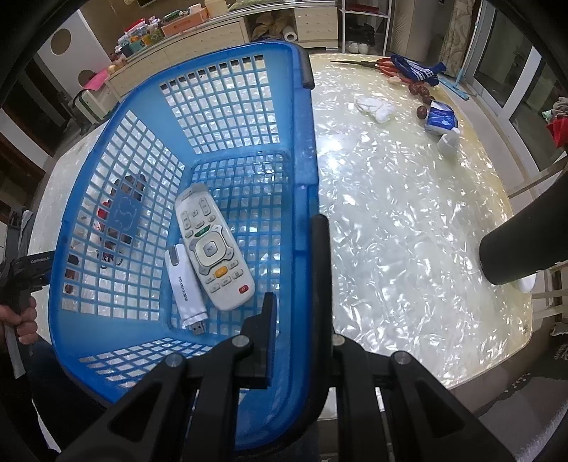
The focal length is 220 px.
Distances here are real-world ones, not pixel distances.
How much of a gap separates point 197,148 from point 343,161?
0.587 ft

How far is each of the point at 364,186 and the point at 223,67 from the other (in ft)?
0.636

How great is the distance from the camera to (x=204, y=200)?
205mm

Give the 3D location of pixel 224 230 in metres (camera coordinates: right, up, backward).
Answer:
(-0.054, 0.010, -0.189)

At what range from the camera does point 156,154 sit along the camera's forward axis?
0.196m

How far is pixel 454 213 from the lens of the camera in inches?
7.86

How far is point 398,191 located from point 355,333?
15.7cm

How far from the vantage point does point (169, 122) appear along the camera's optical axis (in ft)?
0.633

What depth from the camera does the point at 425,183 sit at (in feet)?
0.705

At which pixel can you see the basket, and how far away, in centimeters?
(301, 177), 8.1 centimeters

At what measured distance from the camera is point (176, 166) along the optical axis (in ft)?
0.761

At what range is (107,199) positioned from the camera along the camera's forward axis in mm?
134

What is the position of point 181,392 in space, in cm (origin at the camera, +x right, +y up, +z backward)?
(-3.5, -5.0, -5.4)

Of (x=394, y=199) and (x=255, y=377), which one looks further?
(x=394, y=199)

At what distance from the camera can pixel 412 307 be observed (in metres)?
0.177

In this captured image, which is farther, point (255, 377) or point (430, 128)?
point (430, 128)

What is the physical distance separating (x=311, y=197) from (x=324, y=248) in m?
0.021

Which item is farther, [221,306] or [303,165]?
[221,306]
